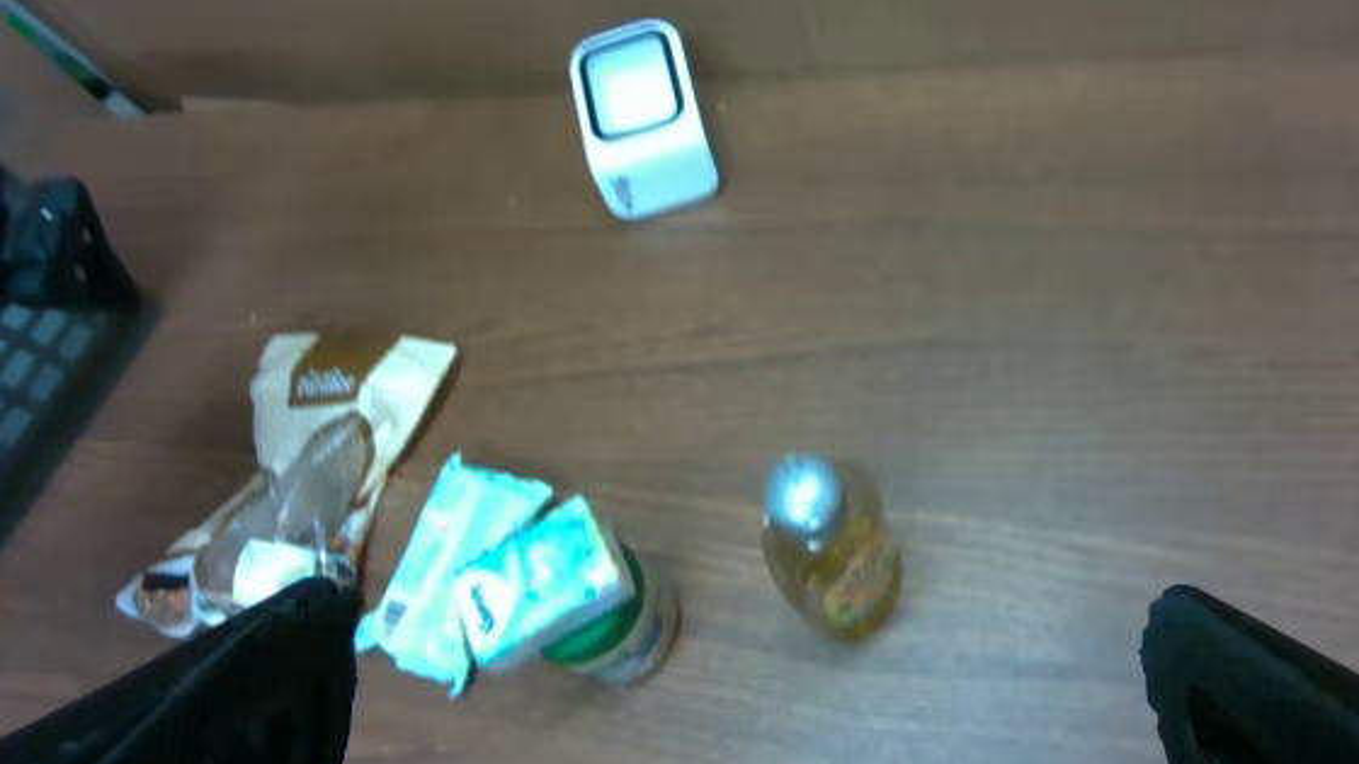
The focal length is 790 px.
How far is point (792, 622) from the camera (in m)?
0.44
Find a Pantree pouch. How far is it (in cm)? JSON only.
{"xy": [343, 389], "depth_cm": 54.0}
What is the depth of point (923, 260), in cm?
54.3
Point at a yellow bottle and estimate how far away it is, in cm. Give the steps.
Location: (833, 556)
Opposite edges: (771, 566), (887, 524)
Size in pixels = sqrt((887 - 771)**2 + (566 - 524)**2) = 123 px
Real size ~ 5.5 cm
Depth = focal length * real size / size in pixels = 790 * 5.5 / 123 = 35.3 cm
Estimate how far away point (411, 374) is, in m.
0.55
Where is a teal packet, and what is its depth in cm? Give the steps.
Location: (488, 503)
Opposite edges: (405, 669), (499, 472)
Size in pixels = sqrt((499 - 405)**2 + (669 - 472)**2) = 218 px
Real size ~ 12.4 cm
Depth = focal length * real size / size in pixels = 790 * 12.4 / 218 = 44.9 cm
